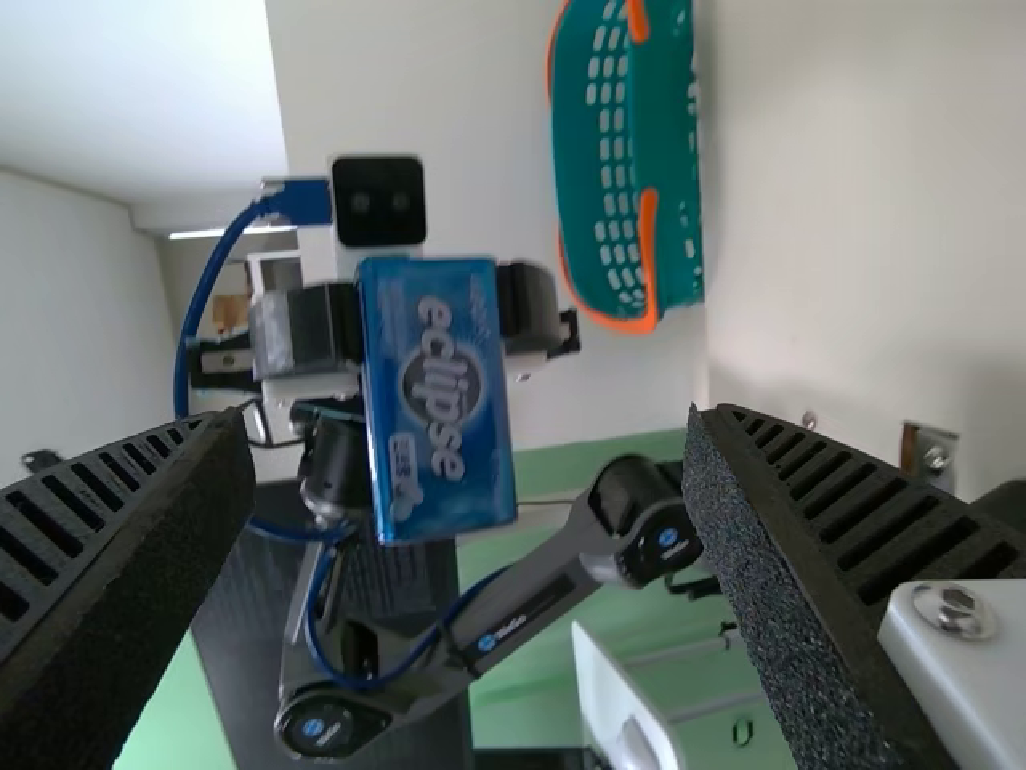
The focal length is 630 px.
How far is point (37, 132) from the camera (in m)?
2.740
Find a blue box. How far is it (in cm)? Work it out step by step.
Location: (433, 336)
Edges: (424, 260), (447, 536)
Size in pixels = sqrt((447 - 424)^2 + (536 - 260)^2) = 277 px
Real size ≈ 7.6 cm
Depth = focal length * real size / size in pixels = 630 * 7.6 / 277 = 17.3 cm
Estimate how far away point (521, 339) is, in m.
0.193
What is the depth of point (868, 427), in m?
0.415
